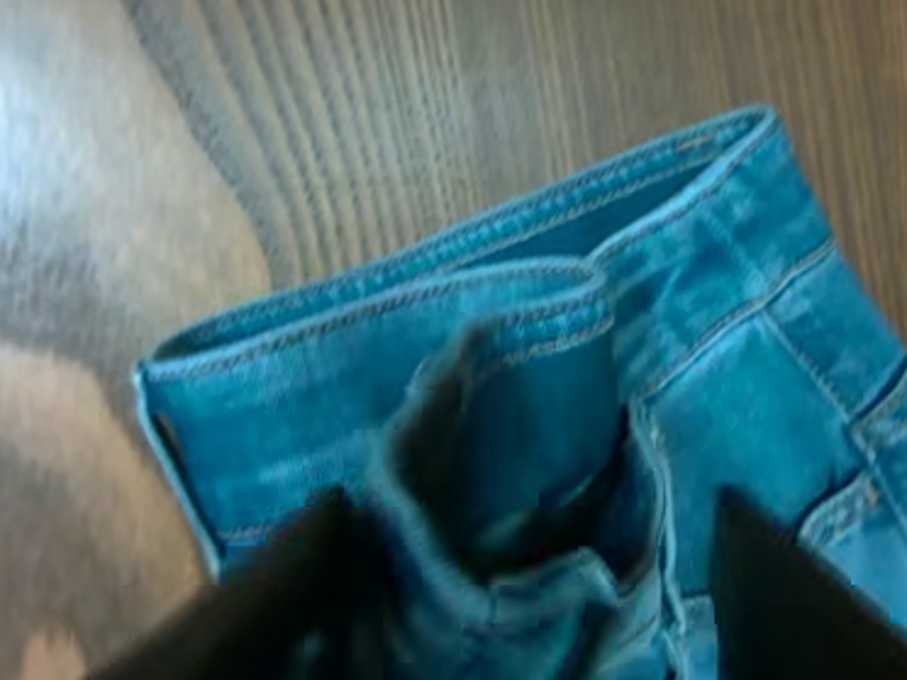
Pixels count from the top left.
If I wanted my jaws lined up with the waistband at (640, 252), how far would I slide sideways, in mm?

right: 25 mm

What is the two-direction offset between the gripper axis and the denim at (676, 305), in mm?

right: 34 mm; down: 28 mm

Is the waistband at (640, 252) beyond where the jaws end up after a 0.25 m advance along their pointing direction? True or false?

false

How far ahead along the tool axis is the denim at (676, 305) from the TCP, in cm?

about 9.9 cm

